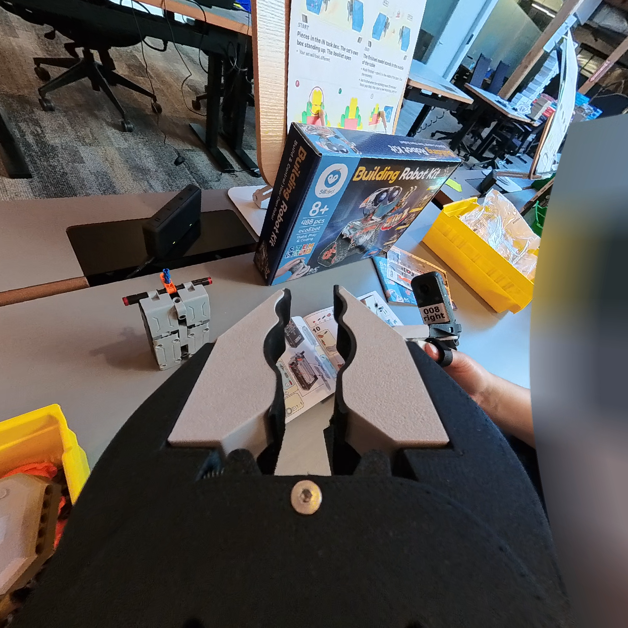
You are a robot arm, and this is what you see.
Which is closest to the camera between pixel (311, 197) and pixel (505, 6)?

pixel (311, 197)

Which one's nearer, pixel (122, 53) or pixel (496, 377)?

pixel (496, 377)

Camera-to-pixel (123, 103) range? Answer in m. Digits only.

1.81

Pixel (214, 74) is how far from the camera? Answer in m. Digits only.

1.51

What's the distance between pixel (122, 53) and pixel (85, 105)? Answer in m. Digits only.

1.02

